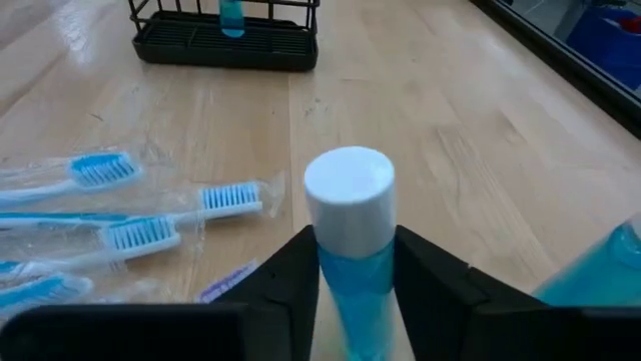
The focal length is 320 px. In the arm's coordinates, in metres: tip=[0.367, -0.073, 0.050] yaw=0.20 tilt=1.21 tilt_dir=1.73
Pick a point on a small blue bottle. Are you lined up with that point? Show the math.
Small blue bottle: pixel (599, 281)
Where the gripper would land, going straight down: (353, 237)
Gap right in the picture ≈ 0.084 m
Gap up in the picture ≈ -0.011 m
Picture right, in the arm's axes = (cos(yaw), sin(yaw)) = (cos(0.20), sin(0.20)) = (0.980, 0.199)
Picture up, in the arm's axes = (-sin(yaw), cos(yaw)) = (-0.199, 0.980)
Move = gap right · picture right + gap up · picture up = 0.084 · (0.980, 0.199) + (-0.011) · (-0.199, 0.980) = (0.085, 0.006) m
Target = tip + move = (0.367, -0.073) + (0.085, 0.006) = (0.452, -0.067) m
Distance to move = √(0.085² + 0.006²) = 0.085 m
Lined up (within 0.02 m)? 0.085 ≥ 0.02, so no
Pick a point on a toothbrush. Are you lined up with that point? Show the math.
Toothbrush: pixel (103, 170)
Where the gripper would land, going straight down: (353, 237)
Gap right in the picture ≈ -0.107 m
Gap up in the picture ≈ 0.040 m
Picture right, in the arm's axes = (cos(yaw), sin(yaw)) = (cos(0.20), sin(0.20)) = (0.980, 0.199)
Picture up, in the arm's axes = (-sin(yaw), cos(yaw)) = (-0.199, 0.980)
Move = gap right · picture right + gap up · picture up = -0.107 · (0.980, 0.199) + 0.040 · (-0.199, 0.980) = (-0.113, 0.018) m
Target = tip + move = (0.367, -0.073) + (-0.113, 0.018) = (0.254, -0.055) m
Distance to move = √((-0.113)² + 0.018²) = 0.114 m
Lined up (within 0.02 m)? 0.114 ≥ 0.02, so no
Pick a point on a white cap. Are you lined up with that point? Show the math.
White cap: pixel (351, 195)
Where the gripper would land, going straight down: (353, 237)
Gap right in the picture ≈ -0.008 m
Gap up in the picture ≈ -0.015 m, after correcting for the viewing angle (in raw pixels, the point is above the landing spot)
Picture right, in the arm's axes = (cos(yaw), sin(yaw)) = (cos(0.20), sin(0.20)) = (0.980, 0.199)
Picture up, in the arm's axes = (-sin(yaw), cos(yaw)) = (-0.199, 0.980)
Move = gap right · picture right + gap up · picture up = -0.008 · (0.980, 0.199) + (-0.015) · (-0.199, 0.980) = (-0.005, -0.016) m
Target = tip + move = (0.367, -0.073) + (-0.005, -0.016) = (0.362, -0.089) m
Distance to move = √((-0.005)² + (-0.016)²) = 0.017 m
Lined up (within 0.02 m)? 0.017 < 0.02, so yes
